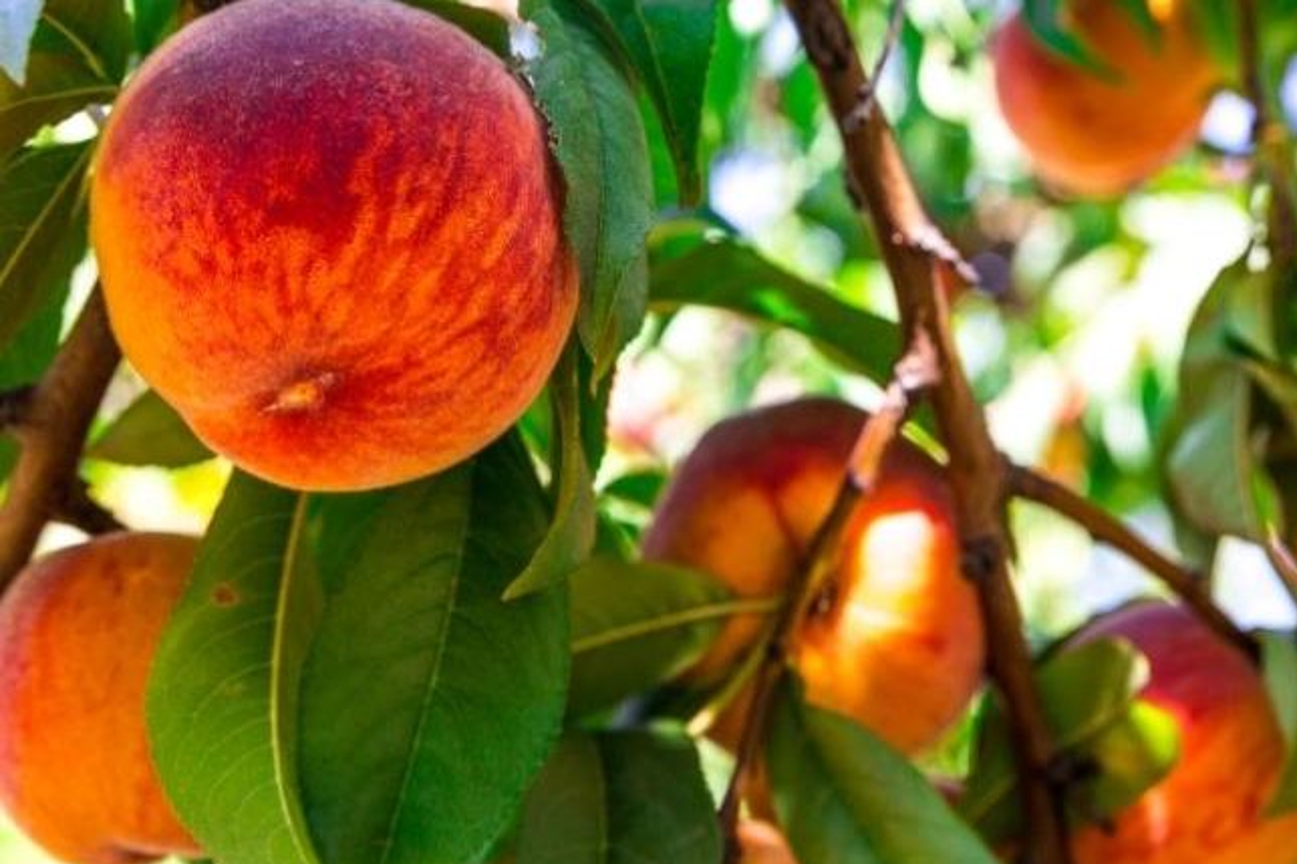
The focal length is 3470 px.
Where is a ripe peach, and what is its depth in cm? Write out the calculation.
Location: (879, 581)
Edge pixels: (709, 432), (963, 709)
Apparent span = √((963 - 709)² + (709 - 432)²) = 376 px
Real span ≈ 7.9 cm
Depth = focal length · real span / apparent span = 3470 · 7.9 / 376 = 72.9 cm
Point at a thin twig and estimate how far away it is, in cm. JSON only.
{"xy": [818, 581], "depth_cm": 69.8}
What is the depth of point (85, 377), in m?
0.63
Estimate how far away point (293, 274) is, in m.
0.54
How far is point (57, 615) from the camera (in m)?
0.63
